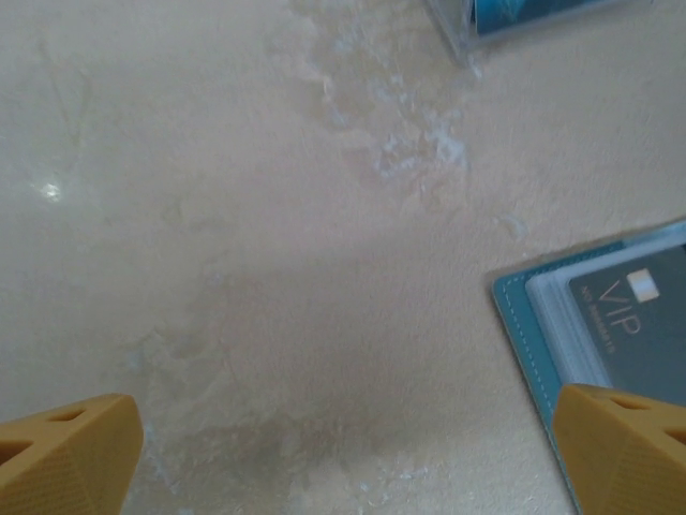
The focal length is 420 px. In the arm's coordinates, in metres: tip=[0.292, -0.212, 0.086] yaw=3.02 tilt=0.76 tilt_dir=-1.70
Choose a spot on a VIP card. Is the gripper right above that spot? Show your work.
VIP card: at (643, 323)
Going straight down, the gripper lands at: (339, 398)
Offset right in the picture ≈ 0.114 m
Offset up in the picture ≈ 0.027 m
Picture right, in the arm's axes = (cos(yaw), sin(yaw)) = (cos(3.02), sin(3.02)) = (-0.993, 0.121)
Picture up, in the arm's axes = (-sin(yaw), cos(yaw)) = (-0.121, -0.993)
Move = offset right · picture right + offset up · picture up = 0.114 · (-0.993, 0.121) + 0.027 · (-0.121, -0.993) = (-0.116, -0.013) m
Goal = tip + move = (0.292, -0.212) + (-0.116, -0.013) = (0.176, -0.225) m
Distance to move = √((-0.116)² + (-0.013)²) = 0.117 m
Lined up (within 0.02 m)? 0.117 ≥ 0.02, so no
